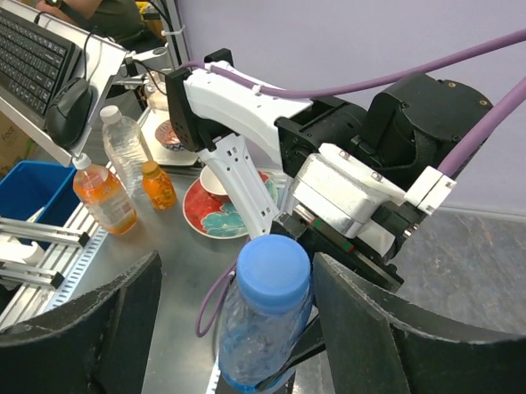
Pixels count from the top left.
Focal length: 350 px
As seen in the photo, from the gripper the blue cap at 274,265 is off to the right.
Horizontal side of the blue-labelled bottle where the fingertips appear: left
